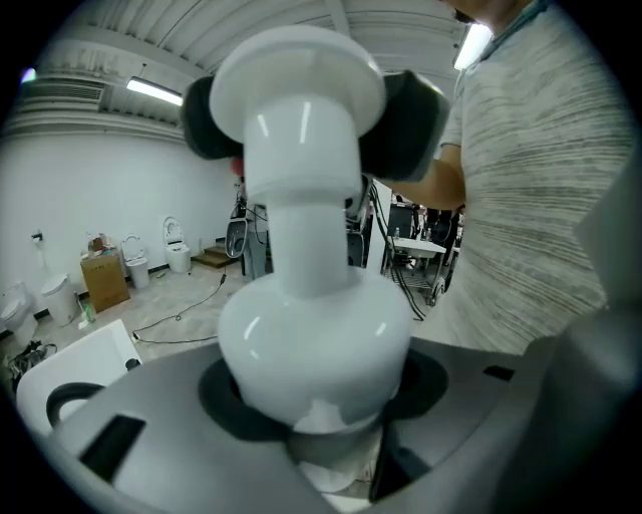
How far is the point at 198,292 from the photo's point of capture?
170.9 centimetres

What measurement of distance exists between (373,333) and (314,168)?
0.073 metres

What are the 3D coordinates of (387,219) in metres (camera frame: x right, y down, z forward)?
(0.943, -0.530, 2.041)

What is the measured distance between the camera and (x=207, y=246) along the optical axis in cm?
310.0

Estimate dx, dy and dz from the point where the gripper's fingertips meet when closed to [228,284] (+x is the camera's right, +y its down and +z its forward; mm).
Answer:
(-1415, 373, 1945)

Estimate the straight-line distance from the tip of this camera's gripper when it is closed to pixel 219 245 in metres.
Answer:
4.141

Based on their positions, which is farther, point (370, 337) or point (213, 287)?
point (213, 287)

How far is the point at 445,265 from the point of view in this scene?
3.290 metres

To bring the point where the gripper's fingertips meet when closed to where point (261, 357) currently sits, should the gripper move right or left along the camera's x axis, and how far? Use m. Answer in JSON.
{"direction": "left", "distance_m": 0.034}

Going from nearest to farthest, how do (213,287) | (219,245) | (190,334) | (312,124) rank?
(312,124) < (190,334) < (213,287) < (219,245)

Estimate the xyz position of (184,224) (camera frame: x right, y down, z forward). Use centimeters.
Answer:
(-285.3, -66.3, 247.4)

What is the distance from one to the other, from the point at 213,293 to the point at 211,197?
2.558 metres

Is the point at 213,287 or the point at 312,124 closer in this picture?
the point at 312,124

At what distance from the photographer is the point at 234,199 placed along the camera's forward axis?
146.25 inches

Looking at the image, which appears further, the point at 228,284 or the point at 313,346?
the point at 228,284

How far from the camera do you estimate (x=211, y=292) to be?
1.776 m

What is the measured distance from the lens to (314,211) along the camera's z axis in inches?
2.37

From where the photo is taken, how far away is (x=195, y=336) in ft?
3.427

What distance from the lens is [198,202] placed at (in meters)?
2.700

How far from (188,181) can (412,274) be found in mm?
4795

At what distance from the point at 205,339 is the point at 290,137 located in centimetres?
164.3

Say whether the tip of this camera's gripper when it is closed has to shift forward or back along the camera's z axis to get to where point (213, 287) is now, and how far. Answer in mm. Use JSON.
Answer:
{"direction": "forward", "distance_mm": 1785}

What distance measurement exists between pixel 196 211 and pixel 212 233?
0.668 m

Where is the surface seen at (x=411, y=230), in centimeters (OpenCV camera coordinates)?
(161.5, -46.6, 247.5)

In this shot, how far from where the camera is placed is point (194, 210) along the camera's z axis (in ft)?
8.681

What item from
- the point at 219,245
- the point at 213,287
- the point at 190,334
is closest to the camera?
the point at 190,334

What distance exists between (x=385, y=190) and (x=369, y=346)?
228.4 centimetres
